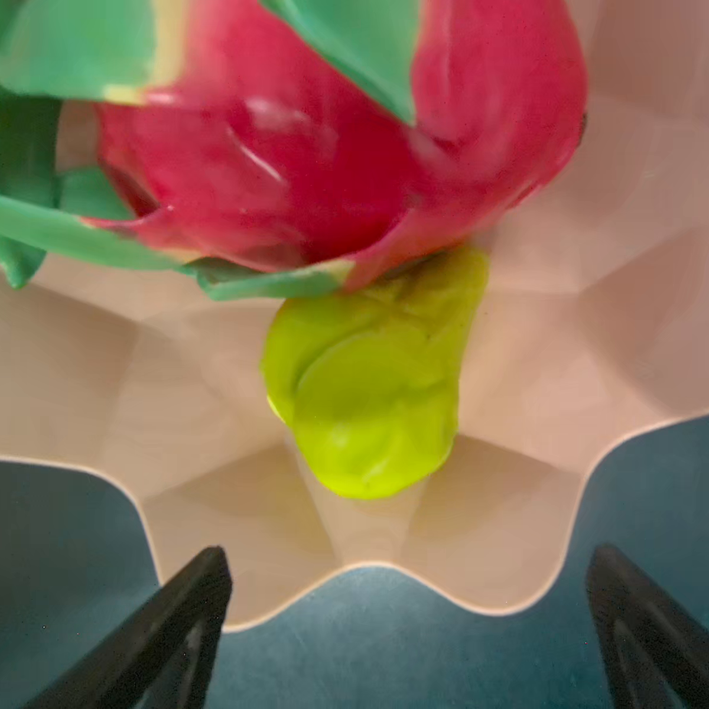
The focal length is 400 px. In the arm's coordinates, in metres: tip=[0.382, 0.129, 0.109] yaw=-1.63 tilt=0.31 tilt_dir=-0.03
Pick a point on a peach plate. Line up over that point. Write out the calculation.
Peach plate: at (96, 373)
Where the gripper would land: (405, 434)
Gap right in the picture ≈ -0.114 m
Gap up in the picture ≈ 0.034 m
Picture right, in the arm's axes = (cos(yaw), sin(yaw)) = (cos(-1.63), sin(-1.63)) = (-0.059, -0.998)
Picture up, in the arm's axes = (-sin(yaw), cos(yaw)) = (0.998, -0.059)
Move = gap right * picture right + gap up * picture up = -0.114 * (-0.059, -0.998) + 0.034 * (0.998, -0.059) = (0.041, 0.112) m
Target = tip + move = (0.382, 0.129) + (0.041, 0.112) = (0.423, 0.241) m
Length of the move = sqrt(0.041^2 + 0.112^2) = 0.119 m
Lined up already (within 0.02 m)? 0.119 >= 0.02, so no
